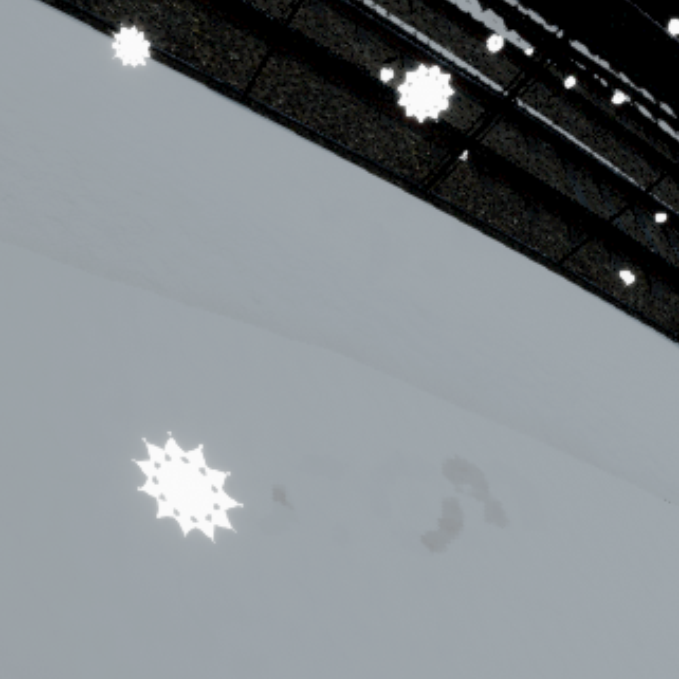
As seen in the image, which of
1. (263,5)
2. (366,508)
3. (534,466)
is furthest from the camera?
(263,5)

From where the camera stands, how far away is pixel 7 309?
2.82 meters

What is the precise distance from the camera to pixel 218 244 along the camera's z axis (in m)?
4.38

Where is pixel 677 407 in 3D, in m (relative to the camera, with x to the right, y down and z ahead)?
(3.22, 0.70, 7.40)

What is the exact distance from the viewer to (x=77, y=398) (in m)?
2.76

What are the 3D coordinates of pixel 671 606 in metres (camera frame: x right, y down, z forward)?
(2.03, 1.70, 4.65)

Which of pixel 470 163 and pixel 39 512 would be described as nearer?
pixel 39 512

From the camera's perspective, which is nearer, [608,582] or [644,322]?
[608,582]

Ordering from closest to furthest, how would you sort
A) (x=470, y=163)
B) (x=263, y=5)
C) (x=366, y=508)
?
(x=366, y=508) → (x=263, y=5) → (x=470, y=163)

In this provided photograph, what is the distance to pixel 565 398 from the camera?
19.9 feet

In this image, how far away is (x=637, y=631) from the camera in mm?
4225

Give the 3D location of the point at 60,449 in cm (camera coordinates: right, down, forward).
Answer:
(-114, 45, 257)

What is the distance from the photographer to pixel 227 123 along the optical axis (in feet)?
18.1

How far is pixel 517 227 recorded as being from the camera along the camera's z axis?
772 cm

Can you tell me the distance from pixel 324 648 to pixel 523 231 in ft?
19.2

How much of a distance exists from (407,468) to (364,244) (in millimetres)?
2266

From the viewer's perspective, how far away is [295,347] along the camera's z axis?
3.94m

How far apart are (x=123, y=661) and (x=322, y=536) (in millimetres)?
1179

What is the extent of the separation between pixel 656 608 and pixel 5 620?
397cm

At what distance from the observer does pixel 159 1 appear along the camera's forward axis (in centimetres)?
584

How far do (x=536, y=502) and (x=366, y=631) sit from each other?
1806mm

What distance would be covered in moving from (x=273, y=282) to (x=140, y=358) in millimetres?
1567

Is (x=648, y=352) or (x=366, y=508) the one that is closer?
(x=366, y=508)
